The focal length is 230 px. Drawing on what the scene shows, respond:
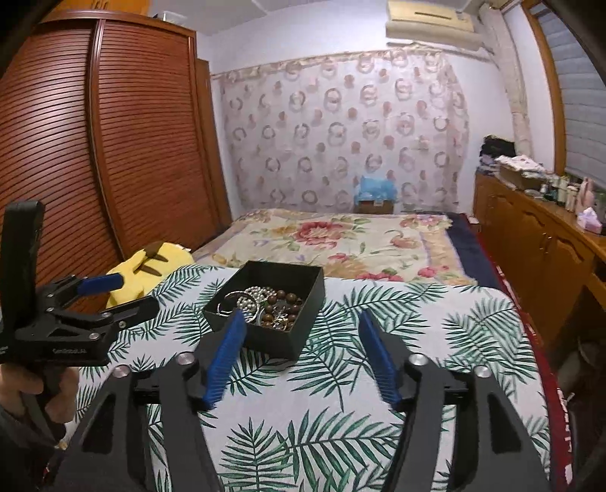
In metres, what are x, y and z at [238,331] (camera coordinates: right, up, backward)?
(-0.032, -0.038, -0.109)

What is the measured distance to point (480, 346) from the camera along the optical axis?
0.717ft

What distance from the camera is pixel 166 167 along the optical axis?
981mm

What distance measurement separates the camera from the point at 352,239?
1.176 meters

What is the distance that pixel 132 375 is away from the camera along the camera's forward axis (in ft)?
0.203

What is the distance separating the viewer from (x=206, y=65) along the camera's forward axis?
1.592 meters

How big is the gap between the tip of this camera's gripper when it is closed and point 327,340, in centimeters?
17.6

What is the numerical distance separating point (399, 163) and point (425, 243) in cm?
112.0

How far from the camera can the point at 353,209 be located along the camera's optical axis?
2142 mm

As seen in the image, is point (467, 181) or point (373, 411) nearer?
point (373, 411)

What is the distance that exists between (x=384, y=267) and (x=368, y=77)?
172.0 centimetres

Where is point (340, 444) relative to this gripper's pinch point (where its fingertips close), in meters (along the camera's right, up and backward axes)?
(0.035, -0.142, -0.035)

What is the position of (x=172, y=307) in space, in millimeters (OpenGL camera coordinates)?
(-240, -96, -378)

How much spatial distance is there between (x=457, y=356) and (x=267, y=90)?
2331mm

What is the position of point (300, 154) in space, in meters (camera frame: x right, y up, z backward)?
(-0.010, 0.930, -2.018)

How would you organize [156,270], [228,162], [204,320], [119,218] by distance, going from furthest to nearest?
[228,162] → [119,218] → [156,270] → [204,320]

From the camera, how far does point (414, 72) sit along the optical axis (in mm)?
1358

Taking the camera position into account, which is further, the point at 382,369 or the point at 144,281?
the point at 144,281

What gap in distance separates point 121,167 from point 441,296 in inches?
45.11

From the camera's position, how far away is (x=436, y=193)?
1805mm

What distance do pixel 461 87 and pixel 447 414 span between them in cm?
233.7

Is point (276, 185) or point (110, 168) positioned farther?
point (276, 185)

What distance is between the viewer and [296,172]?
83.17 inches

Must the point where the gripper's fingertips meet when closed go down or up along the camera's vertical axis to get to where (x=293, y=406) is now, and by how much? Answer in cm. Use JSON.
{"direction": "down", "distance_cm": 12.3}

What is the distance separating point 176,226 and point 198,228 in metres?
0.187

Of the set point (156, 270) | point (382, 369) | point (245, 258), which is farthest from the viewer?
point (245, 258)

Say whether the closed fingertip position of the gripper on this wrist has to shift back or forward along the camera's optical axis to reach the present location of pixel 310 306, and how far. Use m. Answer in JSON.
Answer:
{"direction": "forward", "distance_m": 0.159}
